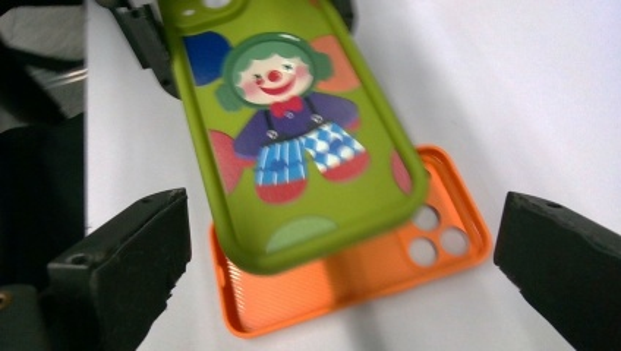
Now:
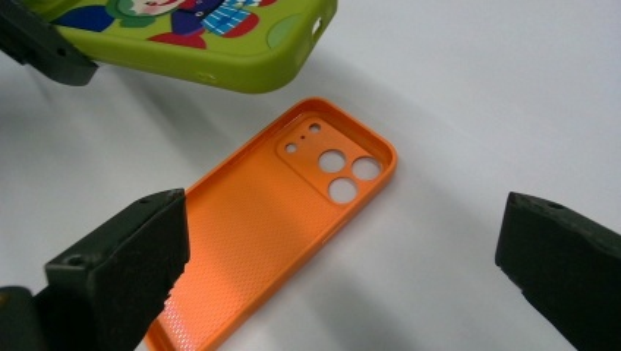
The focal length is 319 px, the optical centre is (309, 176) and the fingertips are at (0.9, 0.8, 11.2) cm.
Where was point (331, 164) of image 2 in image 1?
[424, 220]
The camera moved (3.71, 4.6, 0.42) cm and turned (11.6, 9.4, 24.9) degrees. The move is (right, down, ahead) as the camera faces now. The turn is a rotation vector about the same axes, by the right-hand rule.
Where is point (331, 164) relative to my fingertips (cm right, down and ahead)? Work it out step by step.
Same point in image 1: (424, 220)
Lens distortion: small
With the camera's turn undone = (424, 220) rotated by (-11.6, -9.4, -24.9) degrees = (393, 241)
Shift in y = 241 - 164 = 77 px
Pixels from centre = 241 - 176 = 65 px
Depth = (focal length × move down - pixels from centre × move ahead) / shift = (319 × 4.6 - 65 × 0.42) / 77 = (1467.4 - 27.3) / 77 = 1440.1 / 77 = 18.7 cm
Right of the camera = (x - centre x) × depth / focal length = (331 - 309) × 18.7 / 319 = 1.3 cm
Down from the camera = (y - centre y) × depth / focal length = (164 - 176) × 18.7 / 319 = -0.7 cm
From the fingertips = (right, down, depth) - fingertips = (1.3, -0.7, 18.7) - (0.9, 0.8, 11.2) = (0.4, -1.5, 7.5) cm
Would the fingertips close on that exact spot? no
